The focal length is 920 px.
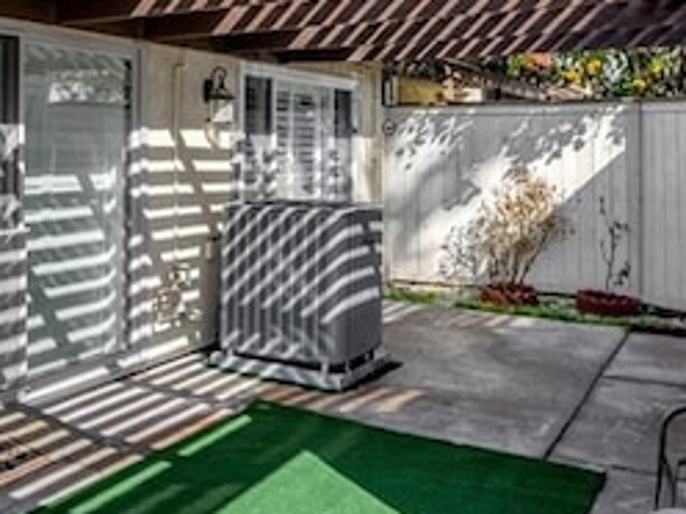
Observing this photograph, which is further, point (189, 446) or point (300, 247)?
point (300, 247)

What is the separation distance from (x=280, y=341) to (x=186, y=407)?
123cm

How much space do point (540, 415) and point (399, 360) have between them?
171 centimetres

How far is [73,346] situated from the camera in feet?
22.7

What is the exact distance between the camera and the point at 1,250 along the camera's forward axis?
6.01 metres

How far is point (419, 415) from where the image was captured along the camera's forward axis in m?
6.87

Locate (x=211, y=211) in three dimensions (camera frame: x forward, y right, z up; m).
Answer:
(8.41, -1.21, 0.42)

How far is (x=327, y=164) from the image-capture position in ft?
36.8

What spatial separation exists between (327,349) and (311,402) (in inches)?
21.1

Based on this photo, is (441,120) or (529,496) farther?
(441,120)

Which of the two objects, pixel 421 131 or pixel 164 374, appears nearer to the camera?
pixel 164 374

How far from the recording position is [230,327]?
311 inches

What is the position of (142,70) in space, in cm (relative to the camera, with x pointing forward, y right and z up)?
(739, -165, 154)

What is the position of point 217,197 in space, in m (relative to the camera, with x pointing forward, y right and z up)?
(8.50, -1.17, 0.55)

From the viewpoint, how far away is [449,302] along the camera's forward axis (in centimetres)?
1165

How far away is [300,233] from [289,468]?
7.98 ft

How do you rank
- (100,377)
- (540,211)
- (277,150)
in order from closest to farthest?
(100,377) → (277,150) → (540,211)

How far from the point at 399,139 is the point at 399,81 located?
2117 millimetres

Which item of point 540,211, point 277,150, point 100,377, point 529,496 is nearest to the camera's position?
point 529,496

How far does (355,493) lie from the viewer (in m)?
5.30

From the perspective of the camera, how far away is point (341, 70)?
11161mm

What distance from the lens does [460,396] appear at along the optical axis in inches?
294

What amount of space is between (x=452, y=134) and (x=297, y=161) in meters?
2.85
